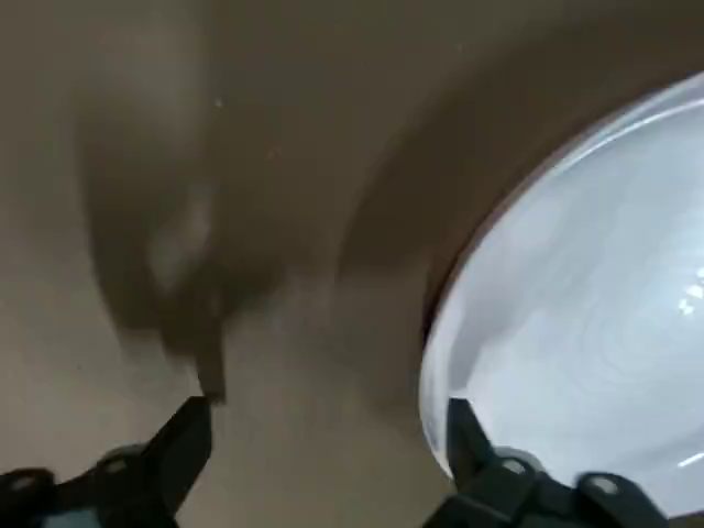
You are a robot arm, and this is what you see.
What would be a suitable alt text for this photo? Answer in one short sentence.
A black two-fingered gripper reaches the rim of a glossy white dish above a plain brownish surface.
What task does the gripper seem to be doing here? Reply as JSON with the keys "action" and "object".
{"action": "gripping or releasing by the rim", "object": "white round dish"}
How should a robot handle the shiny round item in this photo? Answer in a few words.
Grip the rim gently and keep it level.
If I'm looking through this camera, how far away is the round pale plate @ <572, 329>?
0.147 m
Measure the straight-line distance from point <386, 138> to the round pale plate @ <572, 329>.
0.093 m
